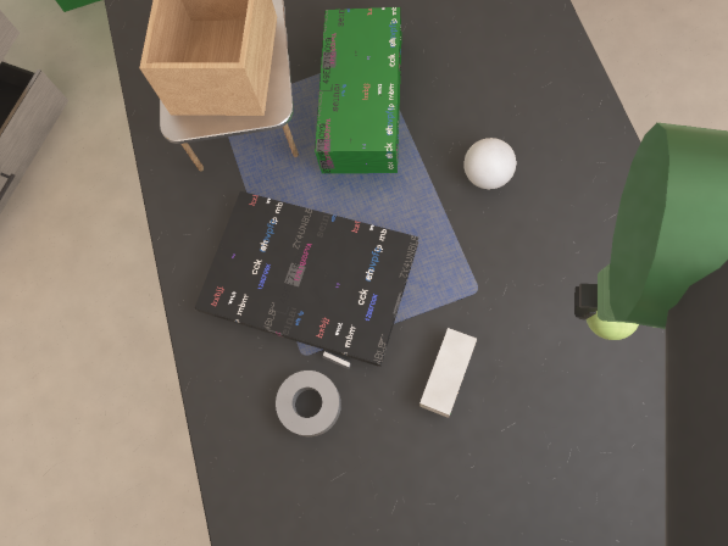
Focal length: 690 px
### how far away is the bin at (x=210, y=33) from the camera in this shot
Report lengths in centimetres. Leave out the unit.
77.1

### How much distance separates the camera from the block at (x=448, y=372), in centimetres? Leave out the unit.
71.5

### Quick one: depth of the spot at (x=473, y=424), in centimetres? Leave out the unit.
72.4

### What is the depth value of the ball at (x=489, y=163), in centimetres? Leave out the unit.
75.4

### Camera distance of the spot at (x=233, y=202), in centimetres? Leave out the unit.
82.4

